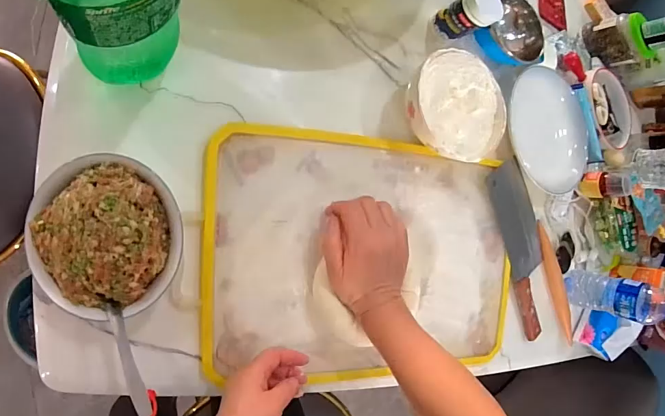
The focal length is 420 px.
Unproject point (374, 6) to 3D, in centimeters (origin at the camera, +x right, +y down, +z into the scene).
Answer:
(6.1, -27.2, 51.8)

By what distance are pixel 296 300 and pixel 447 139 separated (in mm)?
256

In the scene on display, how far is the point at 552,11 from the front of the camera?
2.129 ft

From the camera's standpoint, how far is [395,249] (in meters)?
0.45

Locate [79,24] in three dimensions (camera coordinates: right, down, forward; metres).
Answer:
(-0.168, -0.136, 0.233)

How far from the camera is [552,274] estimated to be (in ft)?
2.08

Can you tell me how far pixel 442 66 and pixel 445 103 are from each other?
0.144 ft

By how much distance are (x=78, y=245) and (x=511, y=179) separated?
555mm

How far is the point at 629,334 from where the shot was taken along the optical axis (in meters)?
0.64

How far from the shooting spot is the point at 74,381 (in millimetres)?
378

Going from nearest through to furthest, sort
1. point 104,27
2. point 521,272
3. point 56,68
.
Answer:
point 104,27, point 56,68, point 521,272

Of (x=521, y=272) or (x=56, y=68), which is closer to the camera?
(x=56, y=68)

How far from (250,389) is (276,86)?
1.090 ft

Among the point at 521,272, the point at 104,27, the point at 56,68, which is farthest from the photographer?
the point at 521,272

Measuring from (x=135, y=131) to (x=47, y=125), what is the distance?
106mm

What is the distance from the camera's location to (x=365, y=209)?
0.45 meters

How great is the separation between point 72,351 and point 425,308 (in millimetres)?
441

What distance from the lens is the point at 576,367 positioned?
0.90 m

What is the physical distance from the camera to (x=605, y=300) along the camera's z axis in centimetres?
58.0

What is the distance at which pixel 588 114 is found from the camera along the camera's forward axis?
2.083 feet

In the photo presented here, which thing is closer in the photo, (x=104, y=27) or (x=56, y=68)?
(x=104, y=27)

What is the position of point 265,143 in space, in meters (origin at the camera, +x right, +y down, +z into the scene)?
(-0.072, -0.071, 0.453)
